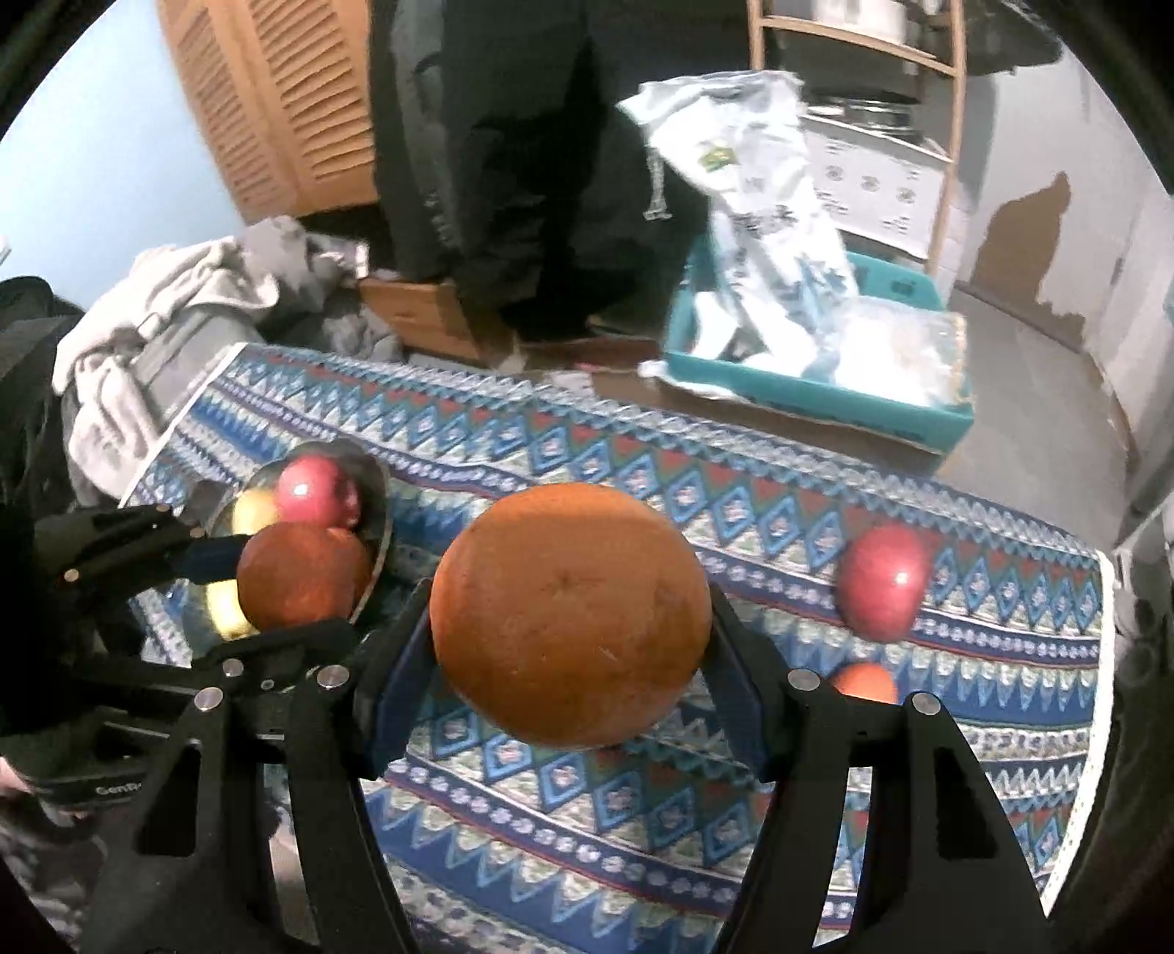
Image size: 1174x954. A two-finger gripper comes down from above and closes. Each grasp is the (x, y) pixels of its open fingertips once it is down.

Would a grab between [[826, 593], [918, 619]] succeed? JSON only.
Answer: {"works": true}

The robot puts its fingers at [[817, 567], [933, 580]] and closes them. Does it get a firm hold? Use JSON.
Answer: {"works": true}

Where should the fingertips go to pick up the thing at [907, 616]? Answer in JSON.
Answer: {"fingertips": [[859, 650], [896, 521]]}

